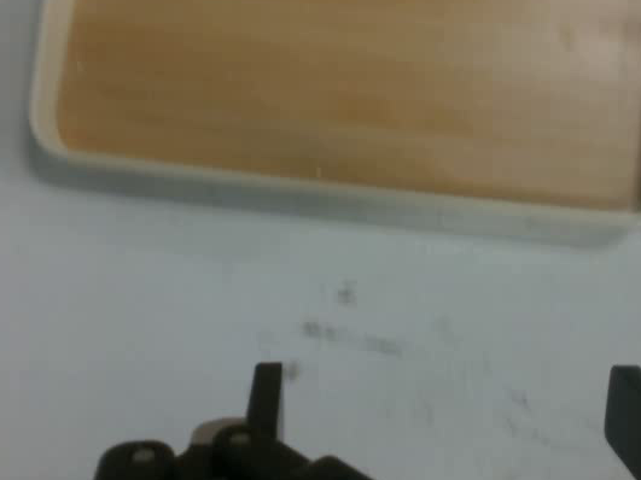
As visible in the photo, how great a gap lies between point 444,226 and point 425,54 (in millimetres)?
86

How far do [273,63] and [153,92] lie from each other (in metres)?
0.061

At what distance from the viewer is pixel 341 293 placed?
0.358 m

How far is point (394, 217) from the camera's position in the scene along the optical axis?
361mm

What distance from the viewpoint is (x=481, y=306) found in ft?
1.169

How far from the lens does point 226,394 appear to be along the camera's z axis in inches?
13.96

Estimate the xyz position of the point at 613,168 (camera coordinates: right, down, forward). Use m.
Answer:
(0.143, -0.035, 0.360)

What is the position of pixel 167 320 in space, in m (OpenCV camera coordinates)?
(-0.075, 0.040, 0.359)

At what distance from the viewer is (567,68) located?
1.194 ft

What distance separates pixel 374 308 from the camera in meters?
0.357

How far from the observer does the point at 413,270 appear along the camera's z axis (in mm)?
358

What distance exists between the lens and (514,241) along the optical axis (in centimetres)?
35.9

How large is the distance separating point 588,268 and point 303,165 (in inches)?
5.81

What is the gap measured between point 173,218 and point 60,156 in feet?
0.203

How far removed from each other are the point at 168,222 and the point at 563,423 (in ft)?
0.706

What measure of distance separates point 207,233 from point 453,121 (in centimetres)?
13.4

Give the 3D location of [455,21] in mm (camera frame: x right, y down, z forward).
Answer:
(67, -109, 367)

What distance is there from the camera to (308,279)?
1.178ft
